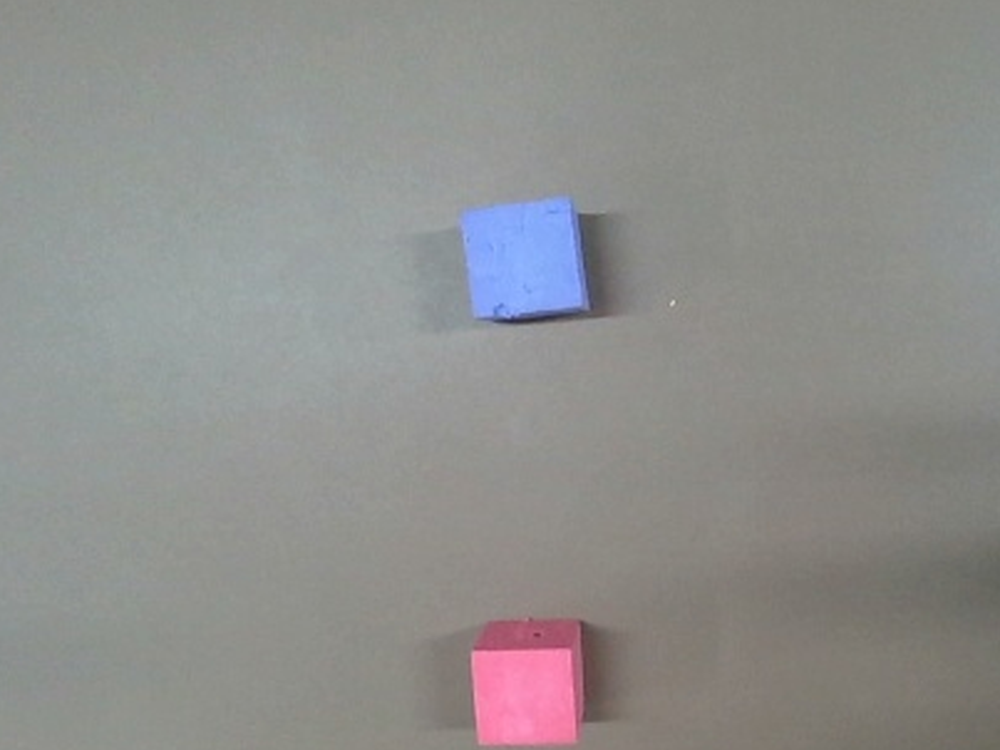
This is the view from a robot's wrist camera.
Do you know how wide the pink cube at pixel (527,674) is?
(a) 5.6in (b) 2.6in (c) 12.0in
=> b
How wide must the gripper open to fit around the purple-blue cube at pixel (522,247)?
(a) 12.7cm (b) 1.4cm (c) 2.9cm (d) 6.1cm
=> d
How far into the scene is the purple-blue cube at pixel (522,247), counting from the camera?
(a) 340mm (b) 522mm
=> b
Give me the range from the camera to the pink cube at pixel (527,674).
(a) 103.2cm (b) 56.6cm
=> b
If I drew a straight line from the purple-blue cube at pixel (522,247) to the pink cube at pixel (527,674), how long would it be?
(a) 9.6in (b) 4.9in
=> a
